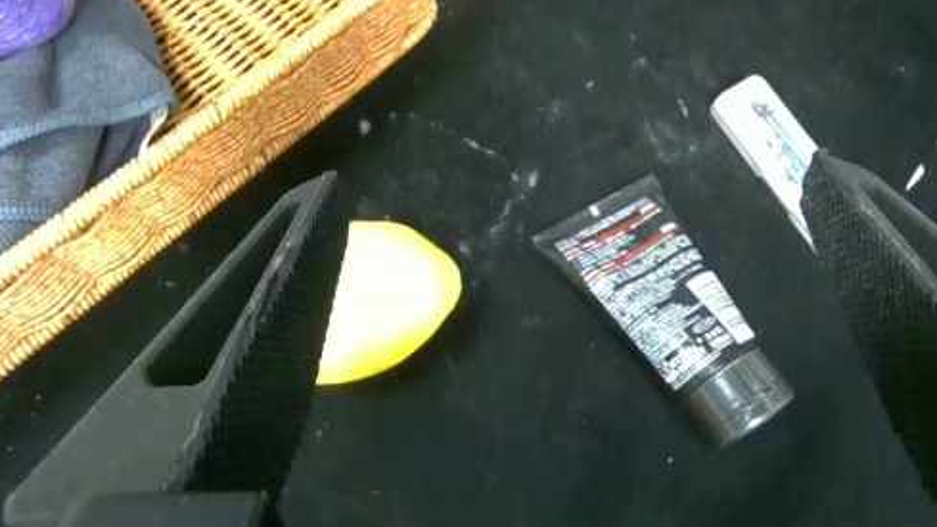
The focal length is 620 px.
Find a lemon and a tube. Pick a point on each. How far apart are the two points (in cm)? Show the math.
Lemon: at (384, 303), depth: about 24.3 cm
Tube: at (663, 303), depth: about 28.5 cm
Offset across the image: about 11.9 cm
Depth offset = 28.5 - 24.3 = 4.2 cm
Distance = sqrt(offset across the image^2 + depth offset^2) = sqrt(11.9^2 + 4.2^2) = 12.6 cm
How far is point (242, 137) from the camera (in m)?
0.27
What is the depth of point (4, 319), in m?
0.23
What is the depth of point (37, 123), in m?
0.23
